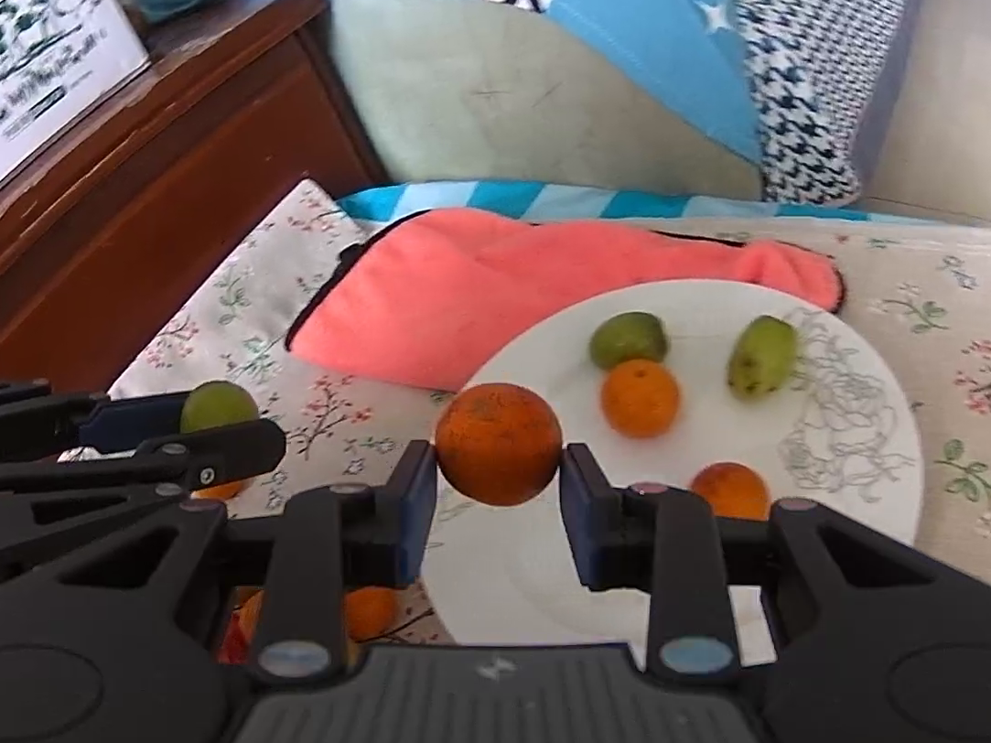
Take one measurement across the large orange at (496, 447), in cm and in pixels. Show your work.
Physical size ≈ 2.6 cm
Opposite edges: (483, 502), (512, 384)
Size in the image = sqrt((512 - 483)^2 + (502 - 384)^2) = 122 px
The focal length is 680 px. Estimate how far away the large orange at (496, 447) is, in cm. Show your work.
Depth = focal length * physical size / size in the image = 680 * 2.6 / 122 = 14.5 cm
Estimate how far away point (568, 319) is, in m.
0.335
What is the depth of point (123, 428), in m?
0.215
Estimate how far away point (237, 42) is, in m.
0.432
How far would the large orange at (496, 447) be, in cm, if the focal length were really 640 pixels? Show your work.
Depth = focal length * physical size / size in the image = 640 * 2.6 / 122 = 13.6 cm
